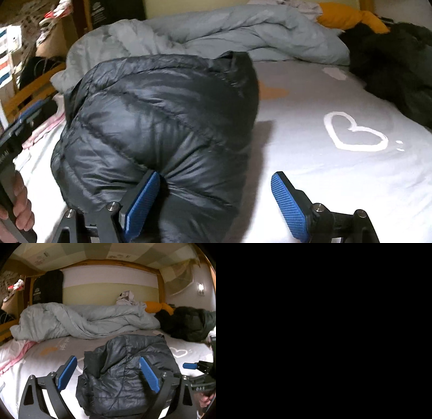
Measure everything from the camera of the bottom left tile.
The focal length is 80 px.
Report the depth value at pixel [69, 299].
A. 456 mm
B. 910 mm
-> B
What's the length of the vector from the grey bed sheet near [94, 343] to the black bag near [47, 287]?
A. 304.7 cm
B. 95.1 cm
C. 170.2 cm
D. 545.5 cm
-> B
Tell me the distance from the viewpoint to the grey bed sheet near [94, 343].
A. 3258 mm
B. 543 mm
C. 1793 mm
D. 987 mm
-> B
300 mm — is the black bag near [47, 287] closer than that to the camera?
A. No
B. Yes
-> A
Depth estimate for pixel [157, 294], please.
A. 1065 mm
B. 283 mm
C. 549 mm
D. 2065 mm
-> A
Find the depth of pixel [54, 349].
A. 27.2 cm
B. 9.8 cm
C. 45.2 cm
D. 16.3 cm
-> C
